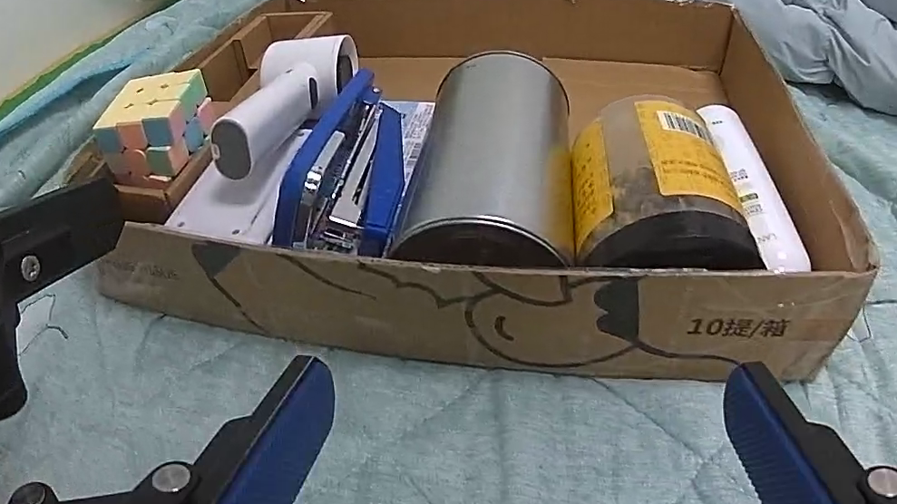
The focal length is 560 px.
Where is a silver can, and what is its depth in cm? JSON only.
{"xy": [489, 196], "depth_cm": 22.9}
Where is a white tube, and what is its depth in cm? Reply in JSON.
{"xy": [277, 110], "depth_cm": 27.5}
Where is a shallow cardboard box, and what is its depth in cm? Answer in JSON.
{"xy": [610, 44], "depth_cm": 50.7}
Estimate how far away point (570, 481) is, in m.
0.21
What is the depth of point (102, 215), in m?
0.10
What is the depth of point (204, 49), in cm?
38.7
